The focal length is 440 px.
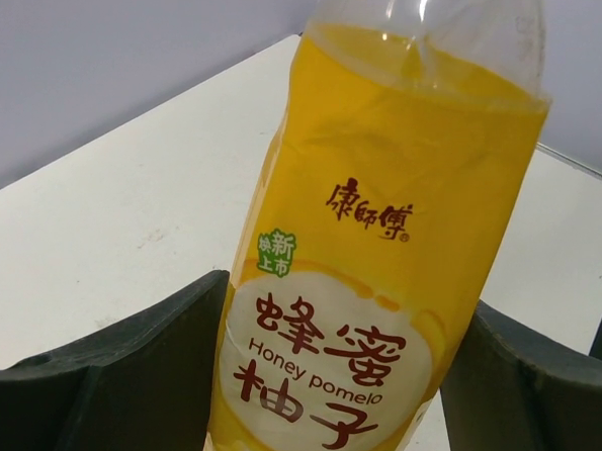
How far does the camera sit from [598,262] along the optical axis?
0.546 meters

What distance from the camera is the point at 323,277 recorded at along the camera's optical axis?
8.6 centimetres

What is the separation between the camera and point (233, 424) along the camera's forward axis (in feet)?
0.350

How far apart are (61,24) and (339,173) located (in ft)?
2.005

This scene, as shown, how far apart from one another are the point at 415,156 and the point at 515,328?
4.4cm

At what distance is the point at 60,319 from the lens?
486mm

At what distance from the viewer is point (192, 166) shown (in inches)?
25.16

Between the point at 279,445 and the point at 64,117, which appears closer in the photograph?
the point at 279,445

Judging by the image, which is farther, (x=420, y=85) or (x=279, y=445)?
(x=279, y=445)

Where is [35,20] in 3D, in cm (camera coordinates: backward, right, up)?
(-54.0, -30.6, 23.8)

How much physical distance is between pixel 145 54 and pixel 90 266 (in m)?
0.332

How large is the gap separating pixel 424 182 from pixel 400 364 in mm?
39

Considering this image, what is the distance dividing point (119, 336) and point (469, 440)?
8.0cm

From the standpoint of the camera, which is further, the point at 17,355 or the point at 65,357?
the point at 17,355

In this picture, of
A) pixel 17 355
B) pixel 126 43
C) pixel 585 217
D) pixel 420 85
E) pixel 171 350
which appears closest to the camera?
pixel 420 85

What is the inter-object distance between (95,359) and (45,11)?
1.964 feet

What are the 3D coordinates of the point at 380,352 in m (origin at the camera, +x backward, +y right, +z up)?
(-0.090, 0.017, -0.026)

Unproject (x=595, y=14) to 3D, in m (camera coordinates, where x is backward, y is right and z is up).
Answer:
(-0.587, 0.423, 0.304)

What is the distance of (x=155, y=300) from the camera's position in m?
0.501

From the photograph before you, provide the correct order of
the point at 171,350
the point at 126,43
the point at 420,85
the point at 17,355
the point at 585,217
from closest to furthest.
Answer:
the point at 420,85 → the point at 171,350 → the point at 17,355 → the point at 585,217 → the point at 126,43

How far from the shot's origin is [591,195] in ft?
2.053

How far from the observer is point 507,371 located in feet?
0.242

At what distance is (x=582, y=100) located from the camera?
66.3 centimetres
